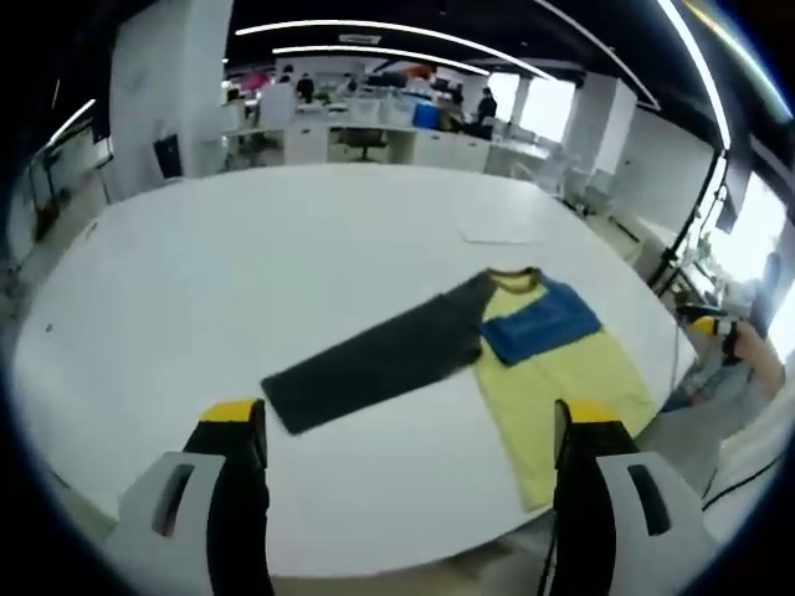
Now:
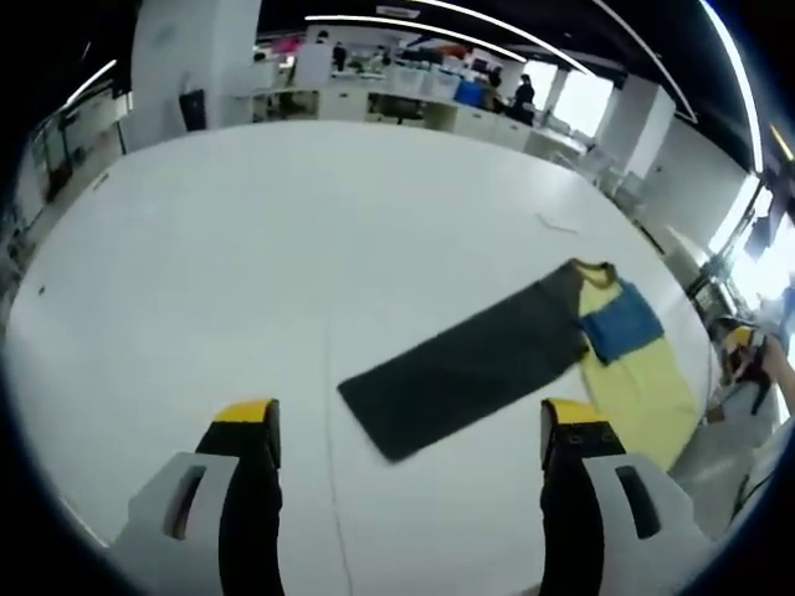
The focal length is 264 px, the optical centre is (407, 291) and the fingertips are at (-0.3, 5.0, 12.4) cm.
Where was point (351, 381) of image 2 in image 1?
[270, 378]
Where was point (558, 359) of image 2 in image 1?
[449, 361]
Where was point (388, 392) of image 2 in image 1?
[296, 386]
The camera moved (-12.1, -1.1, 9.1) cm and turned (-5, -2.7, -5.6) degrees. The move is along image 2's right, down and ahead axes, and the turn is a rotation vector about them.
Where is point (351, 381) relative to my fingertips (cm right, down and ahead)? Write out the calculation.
In image 1: (270, 378)
Lens distortion: too large to triangulate
Depth by eye ≈ 22.9 cm
Right of the camera ≈ -5.2 cm
Down from the camera ≈ 8.3 cm
Offset = (right, down, depth) − fingertips = (-5.2, 8.3, 22.9) − (-0.3, 5.0, 12.4) = (-4.9, 3.3, 10.5) cm
Is that point where the fingertips would close? no
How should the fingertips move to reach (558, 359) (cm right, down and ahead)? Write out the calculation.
In image 1: (449, 361)
Lens distortion: too large to triangulate
Depth by eye ≈ 28.9 cm
Right of the camera ≈ 19.2 cm
Down from the camera ≈ 8.7 cm
Offset = (right, down, depth) − fingertips = (19.2, 8.7, 28.9) − (-0.3, 5.0, 12.4) = (19.5, 3.7, 16.5) cm
Is that point where the fingertips would close? no
